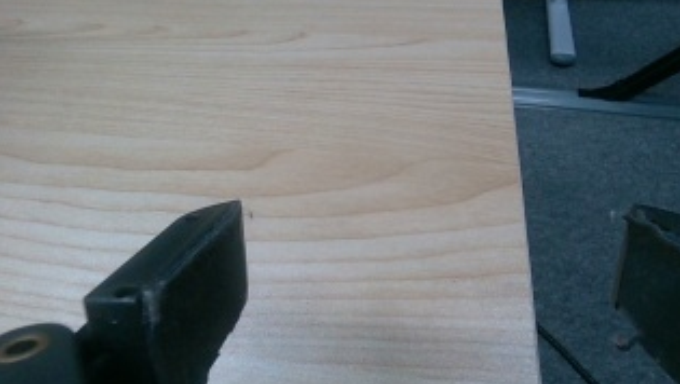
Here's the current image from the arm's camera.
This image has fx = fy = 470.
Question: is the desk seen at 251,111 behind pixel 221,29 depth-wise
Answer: Nope.

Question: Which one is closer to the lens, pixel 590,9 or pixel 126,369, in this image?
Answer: Looking at pixel 590,9 and pixel 126,369, what sits nearer the lens is pixel 126,369.

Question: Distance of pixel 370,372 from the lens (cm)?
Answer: Pixel 370,372 sits 12.7 cm from the camera.

